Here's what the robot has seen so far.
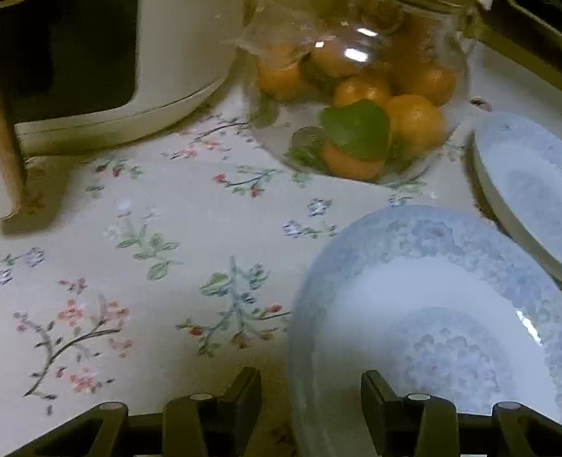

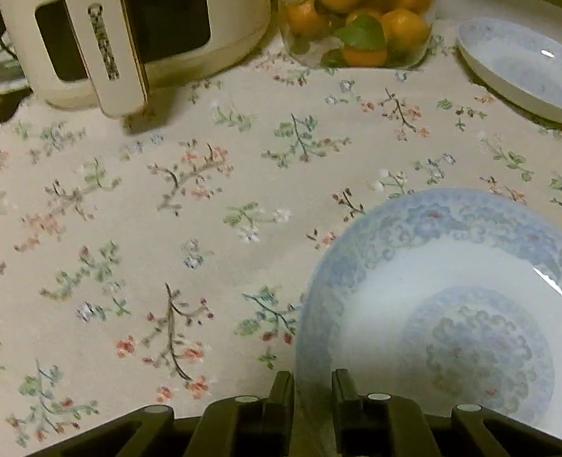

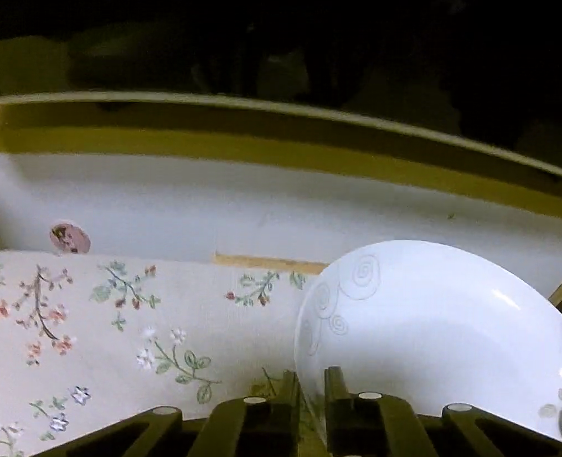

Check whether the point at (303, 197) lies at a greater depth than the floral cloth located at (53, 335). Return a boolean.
true
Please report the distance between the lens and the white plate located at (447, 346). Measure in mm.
197 mm
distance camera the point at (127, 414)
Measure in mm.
169 mm
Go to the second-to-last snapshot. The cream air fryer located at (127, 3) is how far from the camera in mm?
207 mm
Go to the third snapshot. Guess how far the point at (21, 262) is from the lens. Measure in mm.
219 mm
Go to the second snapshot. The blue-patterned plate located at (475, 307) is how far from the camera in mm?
183 mm
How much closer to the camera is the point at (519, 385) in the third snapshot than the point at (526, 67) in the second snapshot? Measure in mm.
172 mm
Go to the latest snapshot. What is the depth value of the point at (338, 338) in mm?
186 mm
